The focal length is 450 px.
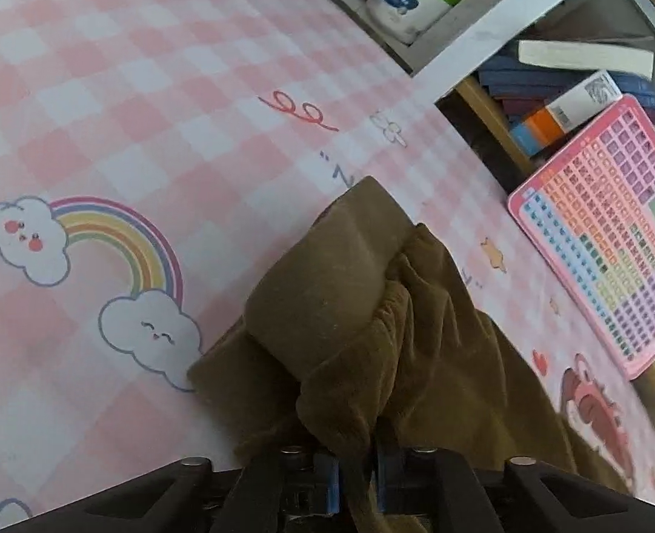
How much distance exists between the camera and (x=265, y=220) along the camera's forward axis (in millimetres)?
216

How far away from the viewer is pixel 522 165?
19.24 inches

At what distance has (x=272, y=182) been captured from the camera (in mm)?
234

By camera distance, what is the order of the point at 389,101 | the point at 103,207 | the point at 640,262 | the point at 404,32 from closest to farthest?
the point at 103,207
the point at 389,101
the point at 640,262
the point at 404,32

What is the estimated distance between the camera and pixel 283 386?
0.144 metres

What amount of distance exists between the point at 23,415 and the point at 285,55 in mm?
302

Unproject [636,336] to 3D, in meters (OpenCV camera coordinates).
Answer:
(0.393, 0.079, 0.476)

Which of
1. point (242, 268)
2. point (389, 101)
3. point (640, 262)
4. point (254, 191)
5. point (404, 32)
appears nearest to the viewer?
point (242, 268)

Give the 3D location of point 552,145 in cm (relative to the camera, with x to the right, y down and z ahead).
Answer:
(25.7, -14.7, 46.7)

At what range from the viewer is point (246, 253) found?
0.198 meters

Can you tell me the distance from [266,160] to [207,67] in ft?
0.255

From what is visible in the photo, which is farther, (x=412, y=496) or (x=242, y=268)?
(x=242, y=268)

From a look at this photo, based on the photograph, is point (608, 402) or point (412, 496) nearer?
point (412, 496)

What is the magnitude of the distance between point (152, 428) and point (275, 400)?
42mm

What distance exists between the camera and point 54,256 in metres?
0.140

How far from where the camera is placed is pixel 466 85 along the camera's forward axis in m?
0.481

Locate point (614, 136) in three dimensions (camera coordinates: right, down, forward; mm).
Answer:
(315, -156, 420)

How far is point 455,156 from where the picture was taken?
1.435 ft

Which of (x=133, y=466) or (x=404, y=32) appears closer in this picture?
(x=133, y=466)

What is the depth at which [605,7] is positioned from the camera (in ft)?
1.773

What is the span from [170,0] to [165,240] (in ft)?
0.682

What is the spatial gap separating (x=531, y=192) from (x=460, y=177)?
9.6cm

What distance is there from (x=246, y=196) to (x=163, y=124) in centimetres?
5.6
